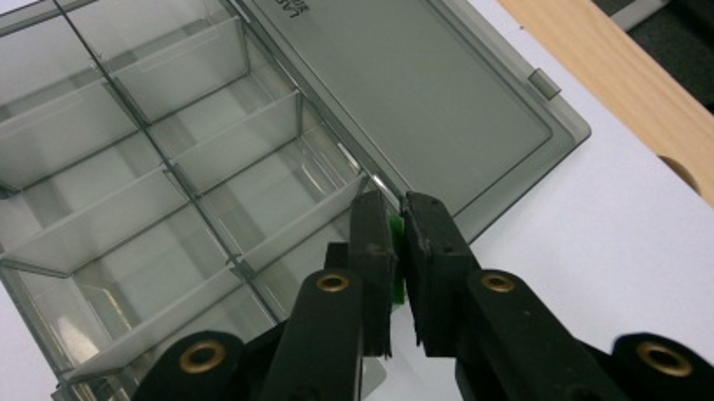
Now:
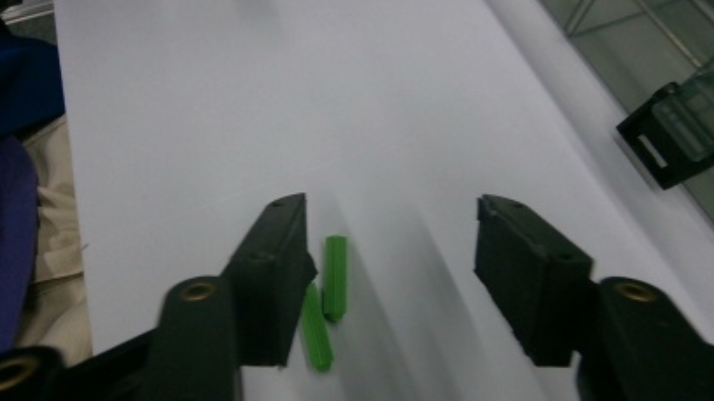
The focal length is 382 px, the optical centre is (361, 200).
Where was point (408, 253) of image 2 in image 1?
out of view
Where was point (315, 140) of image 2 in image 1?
out of view
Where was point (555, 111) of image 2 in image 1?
[46, 364]
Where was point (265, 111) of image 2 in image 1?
out of view
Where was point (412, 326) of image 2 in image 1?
out of view
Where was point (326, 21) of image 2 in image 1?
out of view
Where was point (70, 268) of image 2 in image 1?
out of view
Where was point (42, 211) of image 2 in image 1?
out of view
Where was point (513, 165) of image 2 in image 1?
out of view
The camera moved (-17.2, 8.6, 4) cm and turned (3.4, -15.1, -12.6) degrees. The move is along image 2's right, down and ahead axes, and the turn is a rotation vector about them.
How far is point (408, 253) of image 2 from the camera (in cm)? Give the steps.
Same point in image 1: out of view, so can't triangulate
Estimated depth ≈ 12.5 cm
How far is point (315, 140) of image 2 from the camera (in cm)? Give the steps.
Same point in image 1: out of view, so can't triangulate
Estimated depth ≈ 14.1 cm
